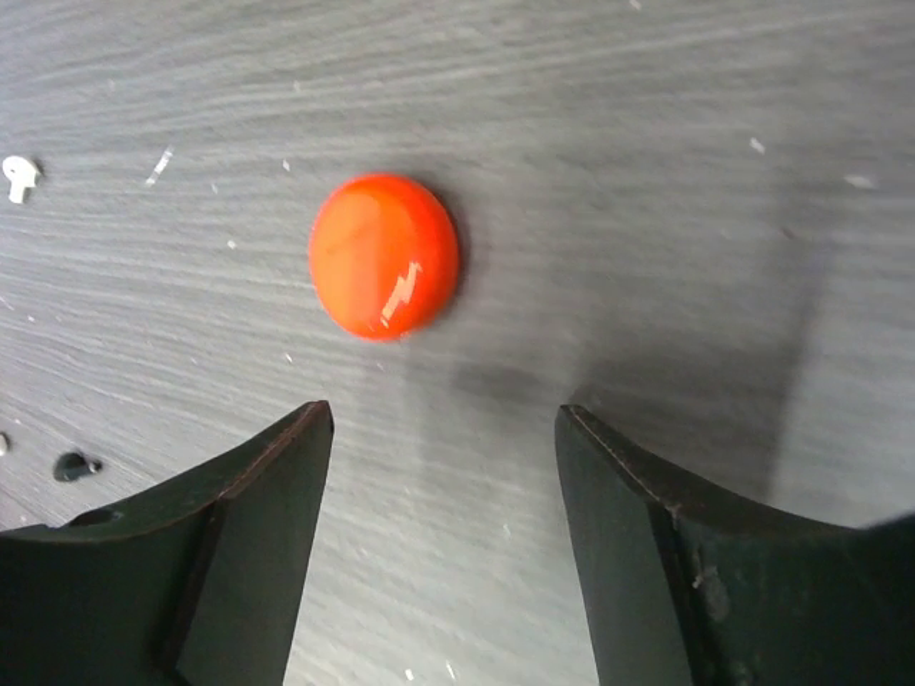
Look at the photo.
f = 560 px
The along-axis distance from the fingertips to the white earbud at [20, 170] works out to 0.190 m.
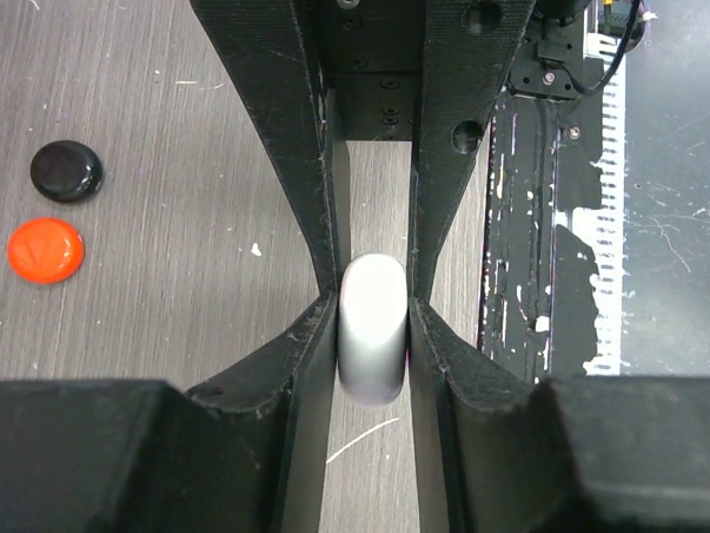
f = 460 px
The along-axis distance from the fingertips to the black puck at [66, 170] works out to 0.184 m.
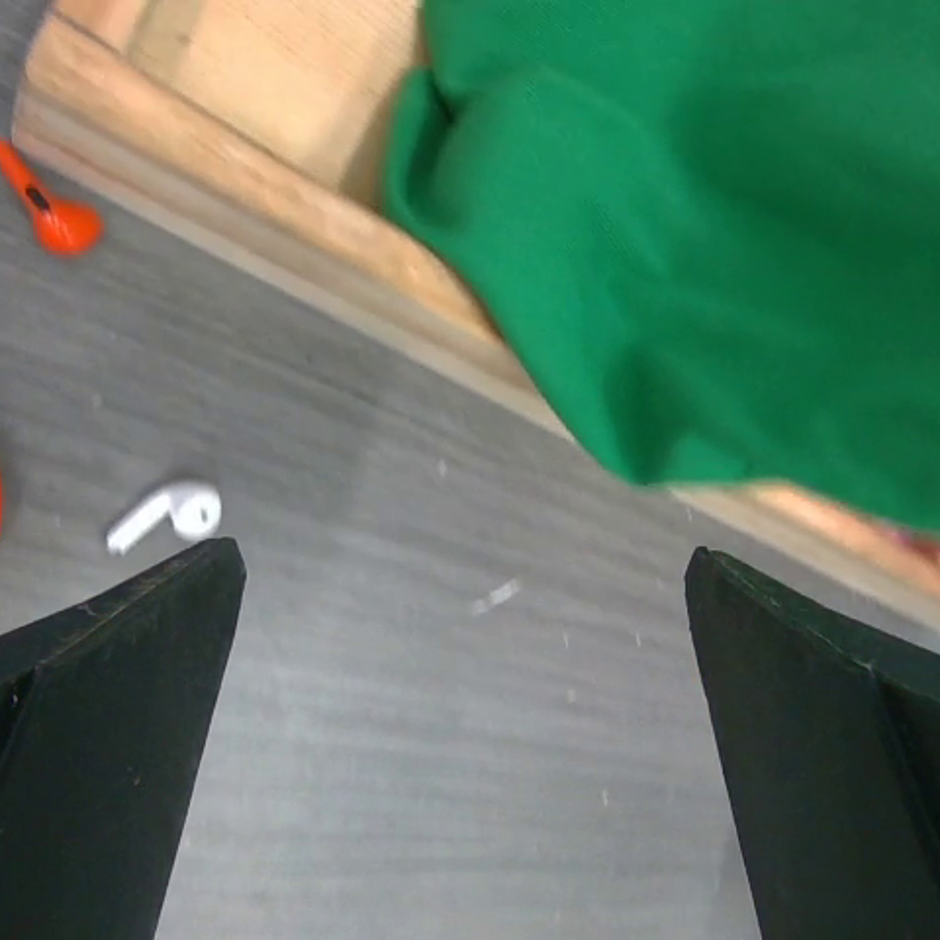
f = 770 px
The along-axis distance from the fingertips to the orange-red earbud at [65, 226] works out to 0.094 m.
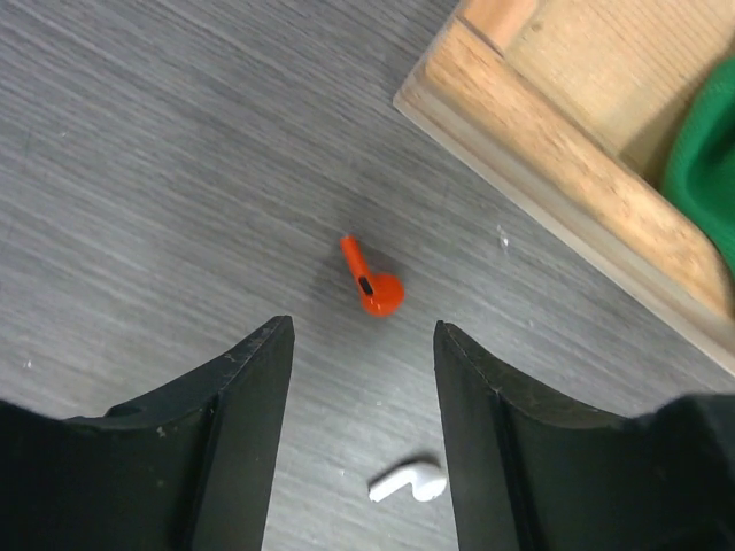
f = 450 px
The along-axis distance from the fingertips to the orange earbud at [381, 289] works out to 0.019 m.
